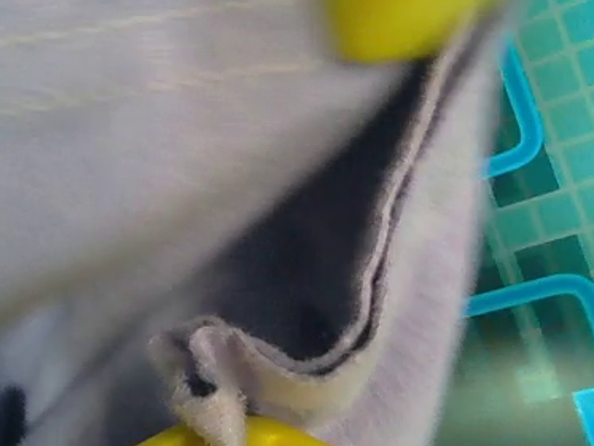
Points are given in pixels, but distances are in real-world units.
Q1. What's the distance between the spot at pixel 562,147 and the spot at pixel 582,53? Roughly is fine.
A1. approx. 81 mm

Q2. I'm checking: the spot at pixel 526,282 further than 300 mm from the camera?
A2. yep

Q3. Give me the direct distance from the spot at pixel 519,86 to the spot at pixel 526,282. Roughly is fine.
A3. approx. 173 mm

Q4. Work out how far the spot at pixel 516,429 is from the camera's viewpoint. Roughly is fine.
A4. approx. 584 mm

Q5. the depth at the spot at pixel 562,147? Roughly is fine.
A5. approx. 564 mm

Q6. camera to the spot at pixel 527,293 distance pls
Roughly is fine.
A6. approx. 577 mm

